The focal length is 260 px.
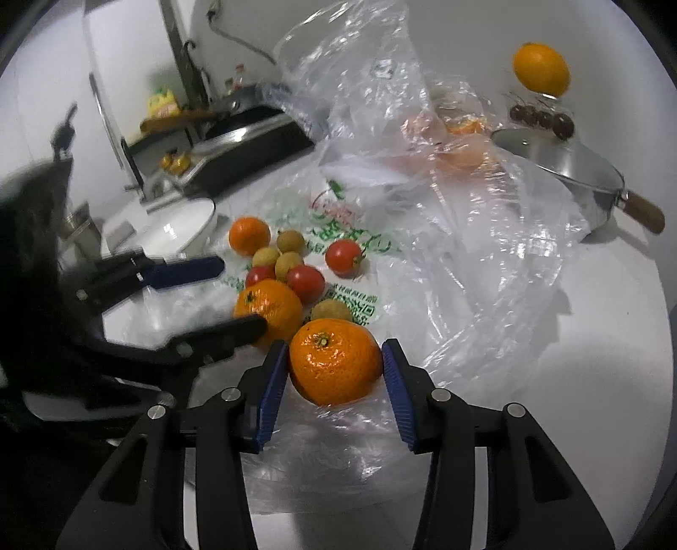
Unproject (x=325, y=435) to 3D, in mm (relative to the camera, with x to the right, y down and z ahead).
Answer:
(-5, 83, 119)

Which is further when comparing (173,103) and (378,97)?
(173,103)

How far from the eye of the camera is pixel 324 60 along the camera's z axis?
0.826 feet

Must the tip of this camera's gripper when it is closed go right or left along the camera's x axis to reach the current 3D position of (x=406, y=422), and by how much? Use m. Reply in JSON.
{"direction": "right", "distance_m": 0.021}

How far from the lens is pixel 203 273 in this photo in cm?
16.3

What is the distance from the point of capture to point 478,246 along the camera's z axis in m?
0.12

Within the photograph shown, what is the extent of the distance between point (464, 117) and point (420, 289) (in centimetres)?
29.4

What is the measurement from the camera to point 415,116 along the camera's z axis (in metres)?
0.26

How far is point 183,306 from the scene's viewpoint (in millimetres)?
215

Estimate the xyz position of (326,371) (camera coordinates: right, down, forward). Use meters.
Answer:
(-0.003, 0.037, 0.097)

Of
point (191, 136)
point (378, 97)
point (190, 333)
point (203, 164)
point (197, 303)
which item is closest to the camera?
point (190, 333)

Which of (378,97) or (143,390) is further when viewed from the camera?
(378,97)

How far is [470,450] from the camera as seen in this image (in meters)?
0.05

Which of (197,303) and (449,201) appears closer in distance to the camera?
(449,201)

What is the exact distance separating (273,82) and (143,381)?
57.2 centimetres

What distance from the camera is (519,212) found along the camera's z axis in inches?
4.00

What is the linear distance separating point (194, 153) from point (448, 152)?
490 millimetres

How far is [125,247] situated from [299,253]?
1.364 ft

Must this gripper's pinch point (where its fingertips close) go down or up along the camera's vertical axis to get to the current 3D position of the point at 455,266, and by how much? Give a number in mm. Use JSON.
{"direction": "up", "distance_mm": 42}

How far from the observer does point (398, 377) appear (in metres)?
0.09

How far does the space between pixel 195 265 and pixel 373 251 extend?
0.14 meters

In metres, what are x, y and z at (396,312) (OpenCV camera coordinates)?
(0.040, 0.024, 0.165)

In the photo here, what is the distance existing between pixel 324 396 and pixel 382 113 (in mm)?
307

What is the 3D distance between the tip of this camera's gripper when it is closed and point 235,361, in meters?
0.08

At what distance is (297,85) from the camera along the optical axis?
11.31 inches

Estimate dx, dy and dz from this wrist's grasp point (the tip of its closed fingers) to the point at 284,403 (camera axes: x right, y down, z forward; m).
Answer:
(-0.030, 0.037, 0.007)

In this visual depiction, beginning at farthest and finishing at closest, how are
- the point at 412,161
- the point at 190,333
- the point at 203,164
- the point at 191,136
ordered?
the point at 191,136, the point at 203,164, the point at 412,161, the point at 190,333
